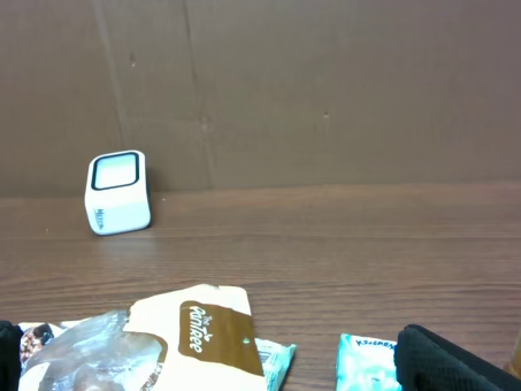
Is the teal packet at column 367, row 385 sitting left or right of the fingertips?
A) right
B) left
A)

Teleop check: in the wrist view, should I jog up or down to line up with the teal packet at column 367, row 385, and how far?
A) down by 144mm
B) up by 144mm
A)

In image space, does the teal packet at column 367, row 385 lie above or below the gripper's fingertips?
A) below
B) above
A)

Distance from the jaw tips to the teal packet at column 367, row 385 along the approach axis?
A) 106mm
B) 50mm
A)

